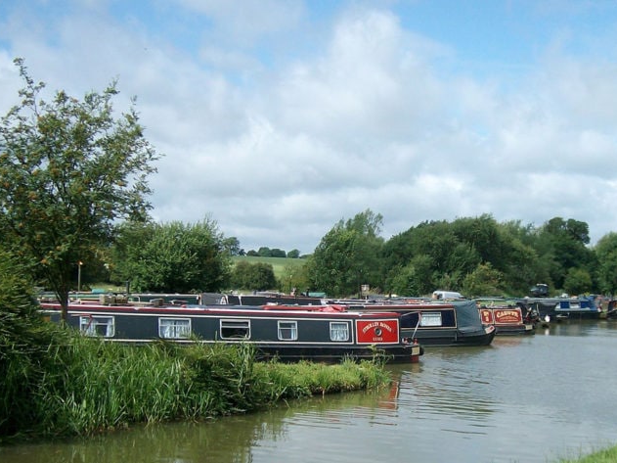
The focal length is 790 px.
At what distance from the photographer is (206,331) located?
19.1 m

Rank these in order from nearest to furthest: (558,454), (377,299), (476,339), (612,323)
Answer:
(558,454) → (476,339) → (377,299) → (612,323)

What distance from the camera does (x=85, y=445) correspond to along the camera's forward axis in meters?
11.1

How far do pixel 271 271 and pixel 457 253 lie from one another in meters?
17.8

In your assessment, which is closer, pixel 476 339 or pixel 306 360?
pixel 306 360

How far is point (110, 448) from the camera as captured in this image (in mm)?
11003

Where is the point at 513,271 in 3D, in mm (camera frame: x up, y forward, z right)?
(-3567, 68714, 18234)

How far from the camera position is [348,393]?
16.3 m

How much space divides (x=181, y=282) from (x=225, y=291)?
11.1 feet

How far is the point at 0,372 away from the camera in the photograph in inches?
439

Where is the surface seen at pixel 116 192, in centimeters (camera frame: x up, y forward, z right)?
(63, 1300, -310)

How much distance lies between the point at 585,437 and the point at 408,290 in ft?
158

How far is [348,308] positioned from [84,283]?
60.7ft

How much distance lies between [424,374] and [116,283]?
26389mm

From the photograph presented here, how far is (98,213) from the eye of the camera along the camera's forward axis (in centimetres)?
1286

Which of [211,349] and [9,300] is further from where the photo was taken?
[211,349]

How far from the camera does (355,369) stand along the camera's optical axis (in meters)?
17.2

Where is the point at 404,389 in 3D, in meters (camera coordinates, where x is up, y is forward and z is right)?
(-3.58, 17.77, 2.18)

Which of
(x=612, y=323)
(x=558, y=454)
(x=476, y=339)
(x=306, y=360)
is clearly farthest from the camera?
(x=612, y=323)

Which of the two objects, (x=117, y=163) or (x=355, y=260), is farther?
(x=355, y=260)

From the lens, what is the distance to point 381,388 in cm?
1723

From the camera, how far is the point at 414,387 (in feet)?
59.7

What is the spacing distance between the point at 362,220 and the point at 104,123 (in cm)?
6437
